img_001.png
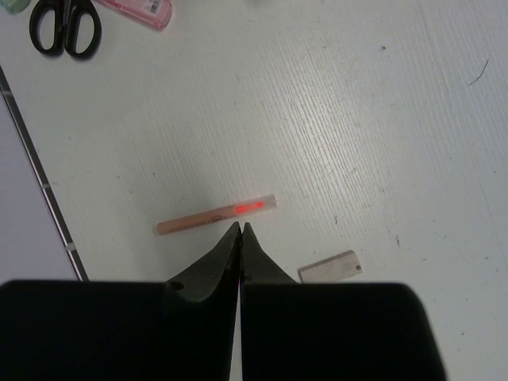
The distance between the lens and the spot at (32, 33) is 0.285 m.
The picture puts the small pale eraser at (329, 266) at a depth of 0.286 m.
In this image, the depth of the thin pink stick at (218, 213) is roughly 0.290 m.
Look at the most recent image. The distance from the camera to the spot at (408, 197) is 0.288 m.
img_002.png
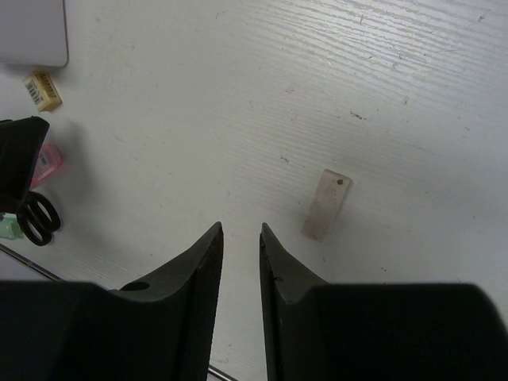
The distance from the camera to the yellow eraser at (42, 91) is 0.292 m.
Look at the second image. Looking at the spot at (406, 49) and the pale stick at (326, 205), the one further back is the pale stick at (326, 205).
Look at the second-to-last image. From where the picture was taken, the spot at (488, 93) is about 0.279 m away.
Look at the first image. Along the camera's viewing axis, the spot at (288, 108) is 0.287 m out.
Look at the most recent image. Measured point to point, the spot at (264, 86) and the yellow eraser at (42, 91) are 0.218 m apart.
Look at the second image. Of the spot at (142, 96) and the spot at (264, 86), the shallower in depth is the spot at (264, 86).
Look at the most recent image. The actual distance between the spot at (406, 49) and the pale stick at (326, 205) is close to 0.114 m.
